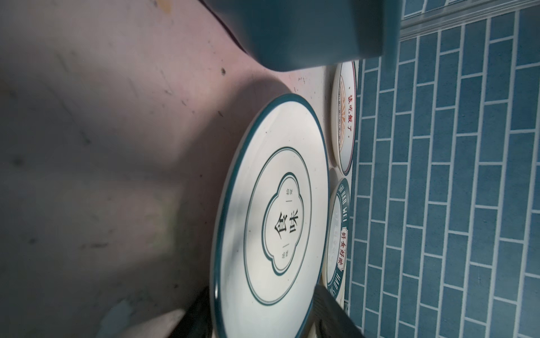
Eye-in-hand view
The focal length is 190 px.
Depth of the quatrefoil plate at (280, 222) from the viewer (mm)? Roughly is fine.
149 millimetres
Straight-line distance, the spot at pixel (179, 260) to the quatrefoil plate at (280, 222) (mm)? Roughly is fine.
83 millimetres
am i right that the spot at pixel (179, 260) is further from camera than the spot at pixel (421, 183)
no
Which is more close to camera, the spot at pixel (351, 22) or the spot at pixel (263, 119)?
the spot at pixel (351, 22)
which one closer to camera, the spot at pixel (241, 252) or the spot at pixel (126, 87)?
the spot at pixel (126, 87)
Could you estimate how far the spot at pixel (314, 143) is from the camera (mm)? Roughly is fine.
181 millimetres
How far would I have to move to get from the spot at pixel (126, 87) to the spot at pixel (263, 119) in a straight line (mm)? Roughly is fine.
55 millimetres
